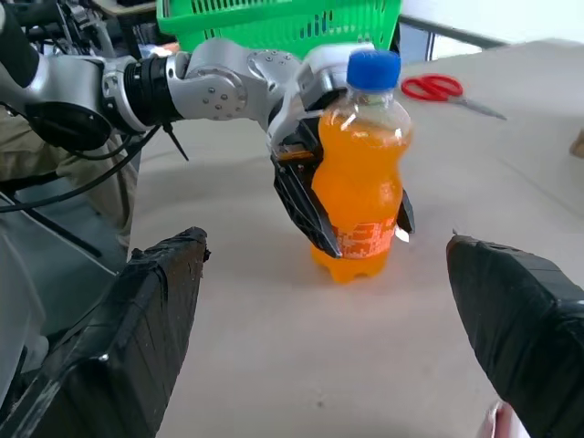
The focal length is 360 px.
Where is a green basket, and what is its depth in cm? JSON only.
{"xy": [295, 26], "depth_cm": 54.0}
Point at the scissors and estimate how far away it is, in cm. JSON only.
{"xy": [426, 87], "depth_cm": 52.4}
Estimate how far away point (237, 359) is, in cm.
22.5
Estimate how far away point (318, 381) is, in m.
0.210
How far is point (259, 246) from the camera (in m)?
0.302
